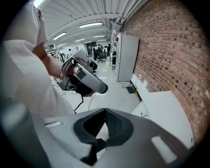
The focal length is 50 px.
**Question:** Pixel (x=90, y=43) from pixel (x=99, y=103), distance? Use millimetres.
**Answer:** Pixel (x=99, y=103) lies at a distance from pixel (x=90, y=43) of about 6166 mm.

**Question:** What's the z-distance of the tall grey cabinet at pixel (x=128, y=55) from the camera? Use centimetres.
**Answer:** Looking through the camera, the tall grey cabinet at pixel (x=128, y=55) is about 126.0 cm away.

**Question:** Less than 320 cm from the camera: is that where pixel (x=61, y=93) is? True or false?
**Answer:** True.

